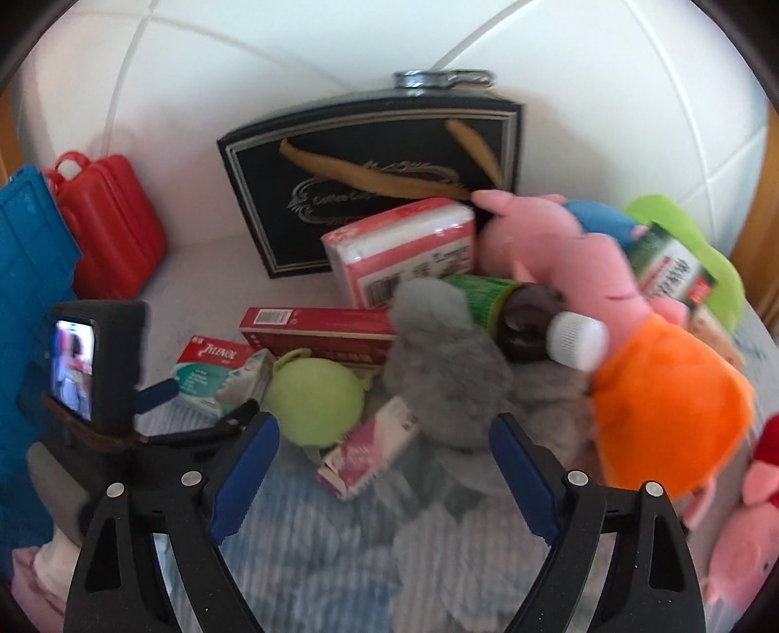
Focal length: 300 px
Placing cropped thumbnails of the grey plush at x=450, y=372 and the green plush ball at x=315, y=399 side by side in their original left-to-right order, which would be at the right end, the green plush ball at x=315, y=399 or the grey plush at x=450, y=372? the grey plush
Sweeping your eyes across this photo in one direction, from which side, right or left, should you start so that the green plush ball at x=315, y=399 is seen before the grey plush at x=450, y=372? left
